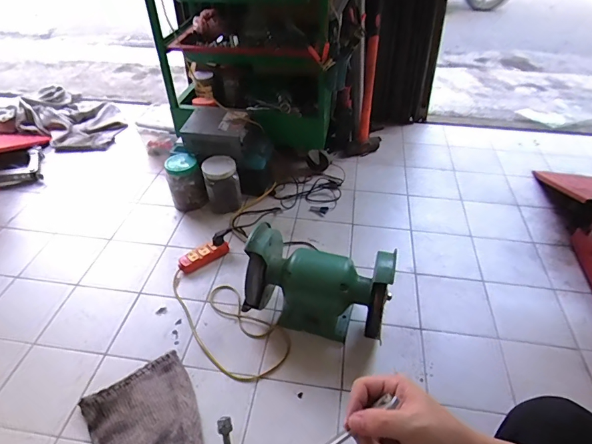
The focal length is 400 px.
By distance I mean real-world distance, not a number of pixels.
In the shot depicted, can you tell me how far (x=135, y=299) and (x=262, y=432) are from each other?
1.743 feet

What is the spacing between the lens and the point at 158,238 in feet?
4.36

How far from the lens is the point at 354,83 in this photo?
63.97 inches

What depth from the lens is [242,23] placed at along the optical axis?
1.60 metres

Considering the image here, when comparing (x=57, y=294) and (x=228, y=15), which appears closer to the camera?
(x=57, y=294)

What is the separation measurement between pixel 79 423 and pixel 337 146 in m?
1.36

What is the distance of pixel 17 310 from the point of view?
109.7cm

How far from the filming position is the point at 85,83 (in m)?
2.36

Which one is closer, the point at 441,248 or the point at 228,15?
the point at 441,248

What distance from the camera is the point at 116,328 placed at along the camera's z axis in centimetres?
106.1

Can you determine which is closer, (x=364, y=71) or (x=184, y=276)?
(x=184, y=276)

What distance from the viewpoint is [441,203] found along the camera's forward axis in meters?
1.48

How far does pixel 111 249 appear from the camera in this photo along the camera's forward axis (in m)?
1.30

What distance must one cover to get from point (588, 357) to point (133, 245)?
1342mm

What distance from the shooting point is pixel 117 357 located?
1.00 metres

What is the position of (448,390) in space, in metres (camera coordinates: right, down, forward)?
(0.362, 0.400, 0.944)

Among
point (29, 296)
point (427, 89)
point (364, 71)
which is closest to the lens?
point (29, 296)

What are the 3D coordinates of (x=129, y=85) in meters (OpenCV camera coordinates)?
(-0.967, -0.789, 2.307)

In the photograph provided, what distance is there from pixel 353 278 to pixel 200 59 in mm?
1195

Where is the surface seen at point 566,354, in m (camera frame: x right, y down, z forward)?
(0.694, 0.340, 1.019)

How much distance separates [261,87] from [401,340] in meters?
1.15

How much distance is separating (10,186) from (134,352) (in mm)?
951

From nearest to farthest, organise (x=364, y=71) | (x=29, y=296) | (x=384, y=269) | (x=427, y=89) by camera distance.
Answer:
(x=384, y=269), (x=29, y=296), (x=364, y=71), (x=427, y=89)
